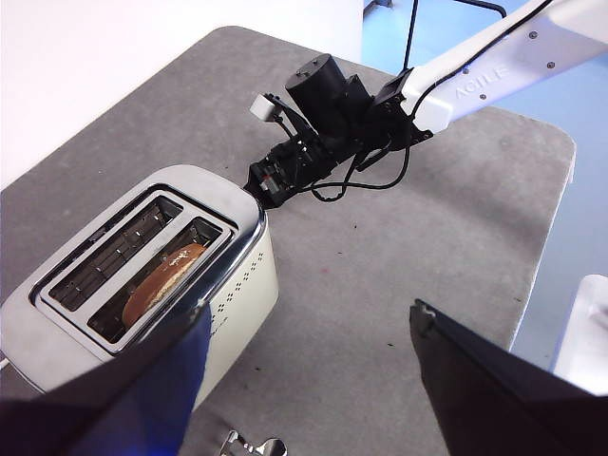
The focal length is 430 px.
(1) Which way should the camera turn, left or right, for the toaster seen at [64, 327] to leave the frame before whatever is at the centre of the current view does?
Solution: Right
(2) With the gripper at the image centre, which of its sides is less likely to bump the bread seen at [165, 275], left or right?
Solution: Right
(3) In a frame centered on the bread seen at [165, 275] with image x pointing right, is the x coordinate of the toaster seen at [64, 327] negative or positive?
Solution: Negative
